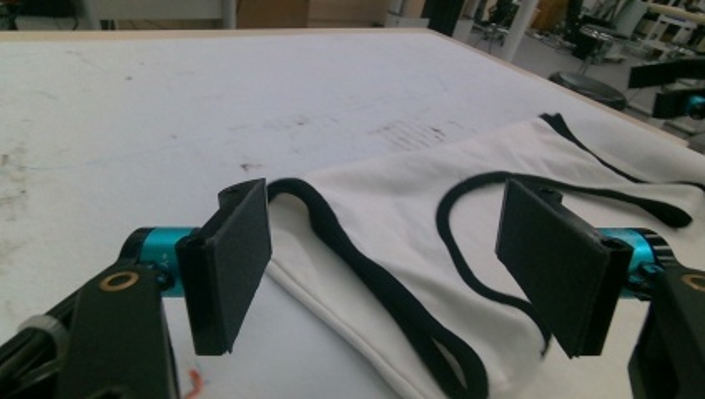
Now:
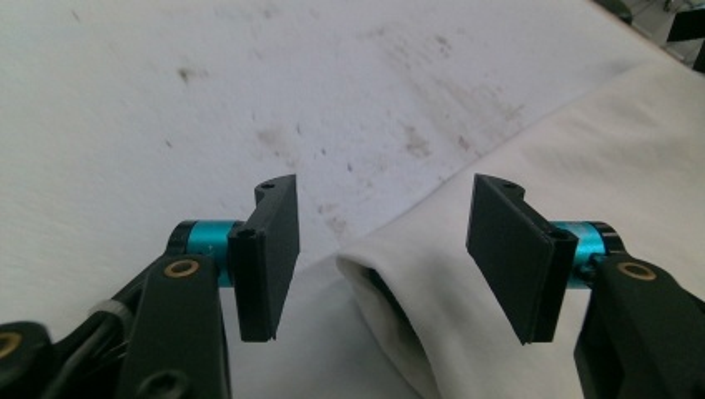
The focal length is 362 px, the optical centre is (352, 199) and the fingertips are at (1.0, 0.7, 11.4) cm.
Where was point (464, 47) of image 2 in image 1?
[455, 133]
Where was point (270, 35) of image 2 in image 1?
[303, 137]
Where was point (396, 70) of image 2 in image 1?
[399, 154]
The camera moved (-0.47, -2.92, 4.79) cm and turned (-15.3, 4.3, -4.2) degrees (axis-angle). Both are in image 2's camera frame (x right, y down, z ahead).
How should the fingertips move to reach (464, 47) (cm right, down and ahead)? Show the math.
In image 1: (455, 133)
Lens distortion: small
Corrected for the turn = (455, 133) rotated by (15.3, -4.3, 4.2) degrees = (442, 35)
Shift in x = 442 - 464 = -22 px
Pixels from centre = 442 - 352 = 90 px
Depth = (focal length × move right - pixels from centre × move ahead) / shift = (362 × (-0.47) - 90 × 4.79) / (-22) = (-170.14 - 431.1) / (-22) = -601.24 / (-22) = 27.3 cm
Right of the camera = (x - centre x) × depth / focal length = (464 - 352) × 27.3 / 362 = 8.4 cm
Down from the camera = (y - centre y) × depth / focal length = (47 - 199) × 27.3 / 362 = -11.5 cm
Offset = (right, down, depth) - fingertips = (8.4, -11.5, 27.3) - (1.0, 0.7, 11.4) = (7.4, -12.2, 15.9) cm
Would closing now pinch that exact spot? no
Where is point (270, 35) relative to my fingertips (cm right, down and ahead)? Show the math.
In image 1: (303, 137)
Lens distortion: small, but the parallax is too slight for a reliable depth
Depth ≈ 20.5 cm
Right of the camera = (x - centre x) × depth / focal length = (270 - 352) × 20.5 / 362 = -4.6 cm
Down from the camera = (y - centre y) × depth / focal length = (35 - 199) × 20.5 / 362 = -9.3 cm
Offset = (right, down, depth) - fingertips = (-4.6, -9.3, 20.5) - (1.0, 0.7, 11.4) = (-5.6, -10.0, 9.1) cm
Would closing now pinch that exact spot? no
